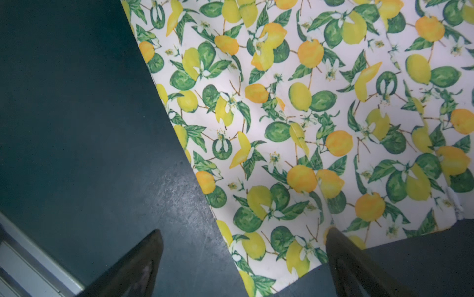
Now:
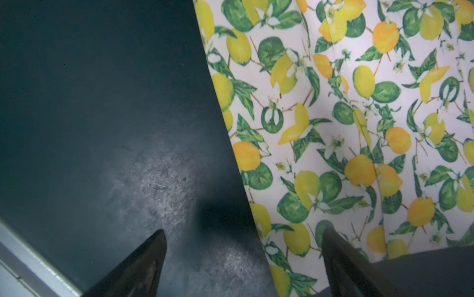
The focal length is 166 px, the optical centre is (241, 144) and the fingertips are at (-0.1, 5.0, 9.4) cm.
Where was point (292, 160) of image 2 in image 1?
[243, 178]
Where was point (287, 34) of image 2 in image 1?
[217, 80]
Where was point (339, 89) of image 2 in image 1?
[275, 110]
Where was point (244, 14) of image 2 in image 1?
[188, 77]
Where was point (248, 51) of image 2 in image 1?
[195, 100]
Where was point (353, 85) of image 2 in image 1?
[290, 102]
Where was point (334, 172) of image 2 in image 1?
[280, 183]
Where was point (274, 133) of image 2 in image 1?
[225, 159]
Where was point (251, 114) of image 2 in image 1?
[204, 148]
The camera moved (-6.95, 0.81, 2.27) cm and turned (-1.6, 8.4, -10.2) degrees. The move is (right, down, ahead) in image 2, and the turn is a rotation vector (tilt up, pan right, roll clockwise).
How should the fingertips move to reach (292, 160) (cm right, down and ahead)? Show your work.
Same point in image 1: (243, 178)
Lens distortion: small
Corrected for the turn = (243, 178) rotated by (1.6, -8.4, 10.2) degrees = (213, 171)
Disparity in x = 213 - 292 = -79 px
Pixels from centre = 213 - 241 = -28 px
Depth = (focal length * move right - pixels from centre * move ahead) / disparity = (166 * (-6.95) - (-28) * 2.27) / (-79) = (-1153.7 - (-63.56)) / (-79) = -1090.14 / (-79) = 13.8 cm
Right of the camera = (x - centre x) * depth / focal length = (292 - 241) * 13.8 / 166 = 4.2 cm
Down from the camera = (y - centre y) * depth / focal length = (160 - 144) * 13.8 / 166 = 1.3 cm
From the fingertips = (right, down, depth) - fingertips = (4.2, 1.3, 13.8) - (-0.1, 5.0, 9.4) = (4.3, -3.7, 4.4) cm
Between the fingers? no
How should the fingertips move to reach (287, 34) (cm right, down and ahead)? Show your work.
Same point in image 1: (217, 80)
Lens distortion: small
Corrected for the turn = (217, 80) rotated by (1.6, -8.4, 10.2) degrees = (204, 67)
Disparity in x = 204 - 287 = -83 px
Pixels from centre = 204 - 241 = -37 px
Depth = (focal length * move right - pixels from centre * move ahead) / disparity = (166 * (-6.95) - (-37) * 2.27) / (-83) = (-1153.7 - (-83.99)) / (-83) = -1069.71 / (-83) = 12.9 cm
Right of the camera: about 3.5 cm
Down from the camera: about -8.0 cm
From the fingertips = (right, down, depth) - fingertips = (3.5, -8.0, 12.9) - (-0.1, 5.0, 9.4) = (3.6, -13.0, 3.5) cm
Between the fingers? no
